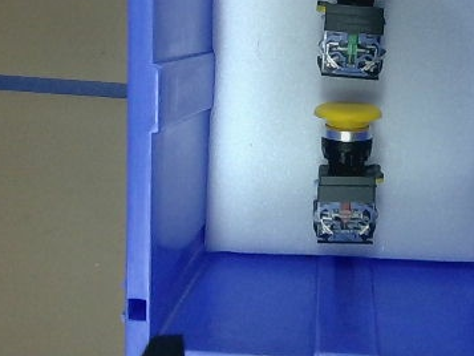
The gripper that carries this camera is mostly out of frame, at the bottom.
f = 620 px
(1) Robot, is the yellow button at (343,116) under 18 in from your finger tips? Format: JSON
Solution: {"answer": true}
